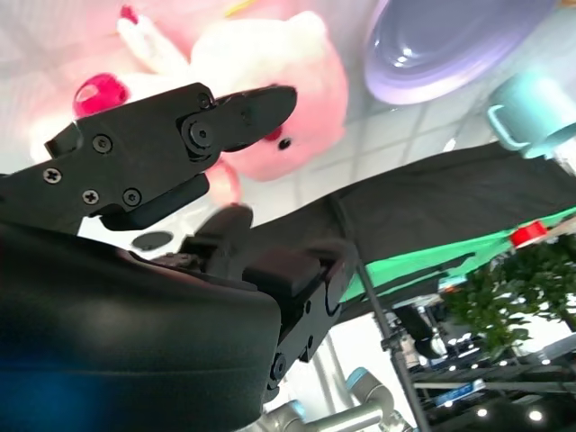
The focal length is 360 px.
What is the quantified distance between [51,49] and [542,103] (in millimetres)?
502

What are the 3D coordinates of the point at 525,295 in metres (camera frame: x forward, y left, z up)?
(3.765, -2.516, -0.827)

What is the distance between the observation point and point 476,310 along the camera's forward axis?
12.489ft

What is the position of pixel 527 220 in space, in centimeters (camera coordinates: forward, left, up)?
(96.3, -65.0, -0.4)

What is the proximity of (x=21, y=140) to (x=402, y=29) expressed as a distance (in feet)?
1.102

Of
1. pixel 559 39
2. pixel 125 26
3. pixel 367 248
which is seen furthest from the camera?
pixel 367 248

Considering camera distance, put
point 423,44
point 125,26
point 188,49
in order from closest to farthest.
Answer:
point 125,26
point 188,49
point 423,44

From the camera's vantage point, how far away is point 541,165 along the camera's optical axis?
1.009 meters

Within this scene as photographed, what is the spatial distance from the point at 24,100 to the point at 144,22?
10.7 cm

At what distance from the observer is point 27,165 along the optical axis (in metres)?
0.302

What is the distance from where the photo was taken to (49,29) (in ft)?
0.706

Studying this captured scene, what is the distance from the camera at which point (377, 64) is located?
1.089ft

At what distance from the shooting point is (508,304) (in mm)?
3763

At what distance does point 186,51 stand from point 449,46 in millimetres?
262

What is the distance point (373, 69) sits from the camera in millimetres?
330

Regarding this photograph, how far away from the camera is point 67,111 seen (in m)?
0.270

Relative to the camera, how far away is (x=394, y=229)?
0.913 m

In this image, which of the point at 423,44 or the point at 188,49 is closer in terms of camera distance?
the point at 188,49

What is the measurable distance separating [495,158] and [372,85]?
32.86 inches

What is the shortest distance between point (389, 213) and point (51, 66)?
81.0 cm

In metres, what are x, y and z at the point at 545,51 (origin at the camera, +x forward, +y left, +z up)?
(0.435, -0.317, 0.207)

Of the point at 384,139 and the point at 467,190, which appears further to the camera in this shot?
the point at 467,190

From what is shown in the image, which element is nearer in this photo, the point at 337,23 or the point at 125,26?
the point at 125,26
